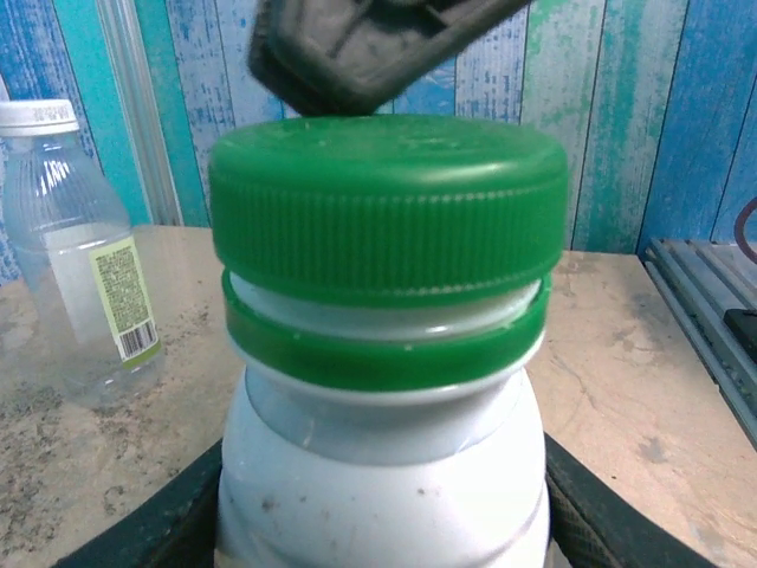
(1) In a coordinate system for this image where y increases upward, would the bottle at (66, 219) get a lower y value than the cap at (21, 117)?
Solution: yes
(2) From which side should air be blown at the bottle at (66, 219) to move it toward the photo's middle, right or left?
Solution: left
